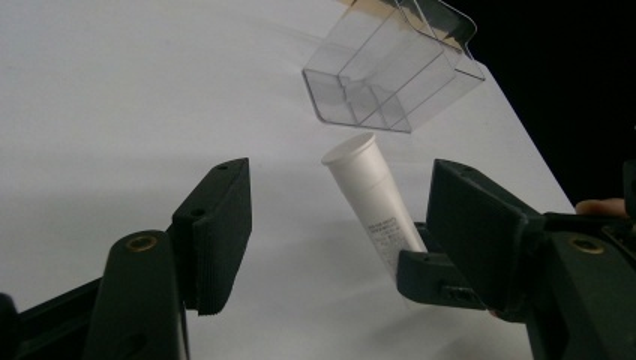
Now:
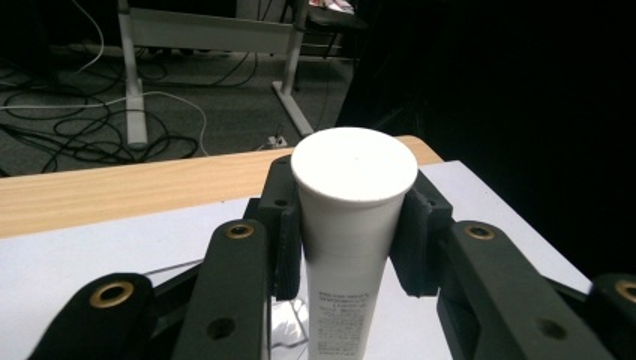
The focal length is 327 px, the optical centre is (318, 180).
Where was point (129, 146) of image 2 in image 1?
out of view
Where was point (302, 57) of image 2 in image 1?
out of view
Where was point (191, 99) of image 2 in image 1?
out of view
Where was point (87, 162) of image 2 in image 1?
out of view
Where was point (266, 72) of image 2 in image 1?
out of view
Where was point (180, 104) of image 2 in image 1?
out of view
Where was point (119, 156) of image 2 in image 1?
out of view
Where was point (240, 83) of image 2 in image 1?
out of view
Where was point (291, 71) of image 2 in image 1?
out of view
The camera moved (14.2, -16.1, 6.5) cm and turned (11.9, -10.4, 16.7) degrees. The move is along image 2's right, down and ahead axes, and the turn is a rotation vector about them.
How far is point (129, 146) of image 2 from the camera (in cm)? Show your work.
Match in image 1: out of view, so can't triangulate
Depth by eye ≈ 123.3 cm
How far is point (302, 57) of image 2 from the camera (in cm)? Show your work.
Match in image 1: out of view, so can't triangulate
Depth by eye ≈ 219.1 cm
